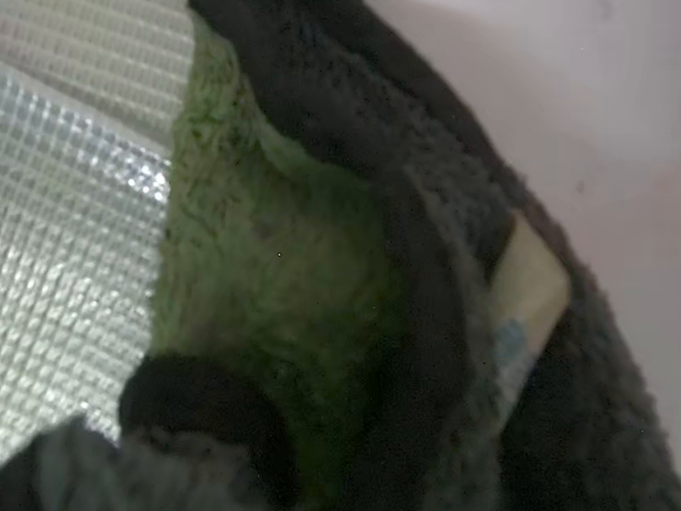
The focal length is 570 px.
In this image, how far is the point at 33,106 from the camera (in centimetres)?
9.7

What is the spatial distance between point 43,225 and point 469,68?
82 mm

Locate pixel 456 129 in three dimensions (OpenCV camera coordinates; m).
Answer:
(0.017, -0.019, 0.091)

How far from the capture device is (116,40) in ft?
0.319

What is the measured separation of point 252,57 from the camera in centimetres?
8.6

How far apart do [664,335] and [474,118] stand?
50mm

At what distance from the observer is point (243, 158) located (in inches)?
3.39

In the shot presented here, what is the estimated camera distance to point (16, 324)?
0.102 m

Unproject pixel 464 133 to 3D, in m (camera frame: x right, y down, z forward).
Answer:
(0.018, -0.018, 0.091)

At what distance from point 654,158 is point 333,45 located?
58mm

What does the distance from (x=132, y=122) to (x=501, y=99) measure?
2.59 inches

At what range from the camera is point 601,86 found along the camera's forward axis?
0.104 meters

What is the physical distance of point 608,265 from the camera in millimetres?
108

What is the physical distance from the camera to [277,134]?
0.085 m

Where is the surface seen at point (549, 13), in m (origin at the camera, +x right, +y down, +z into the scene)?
(0.035, -0.039, 0.102)

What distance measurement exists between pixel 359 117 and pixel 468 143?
1.8 centimetres

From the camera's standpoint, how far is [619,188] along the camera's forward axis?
0.107m

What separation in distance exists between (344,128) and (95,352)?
0.062m
